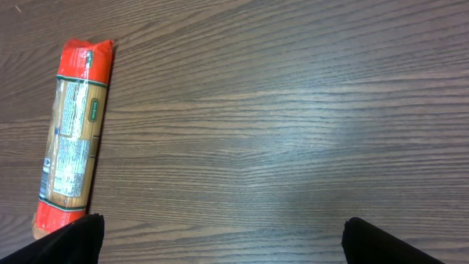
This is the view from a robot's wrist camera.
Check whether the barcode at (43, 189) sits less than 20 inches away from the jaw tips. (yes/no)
yes
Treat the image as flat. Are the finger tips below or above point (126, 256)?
above
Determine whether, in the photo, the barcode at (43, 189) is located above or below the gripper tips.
above
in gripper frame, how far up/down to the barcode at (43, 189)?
down: 6.1 inches
